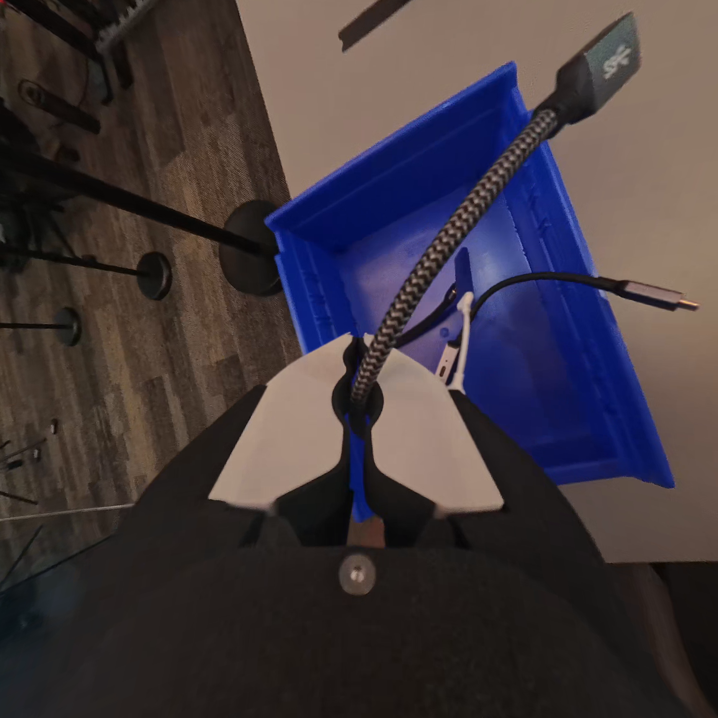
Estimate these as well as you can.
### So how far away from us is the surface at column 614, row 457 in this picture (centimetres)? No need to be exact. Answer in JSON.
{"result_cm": 23}

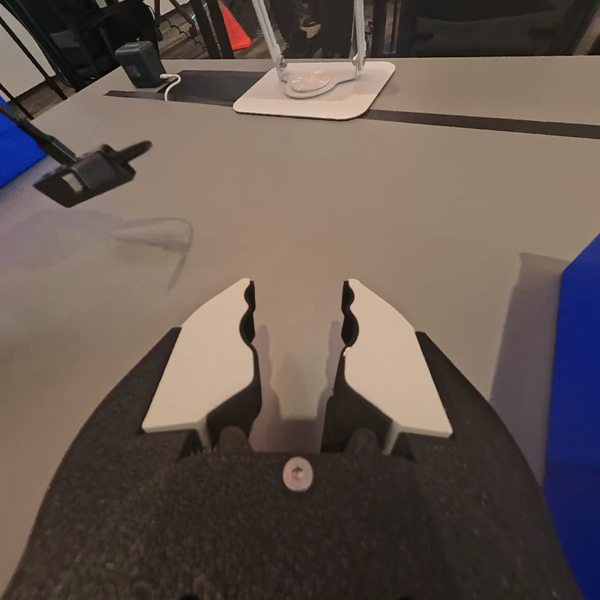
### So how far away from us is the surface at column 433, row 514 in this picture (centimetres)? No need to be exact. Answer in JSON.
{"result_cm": 4}

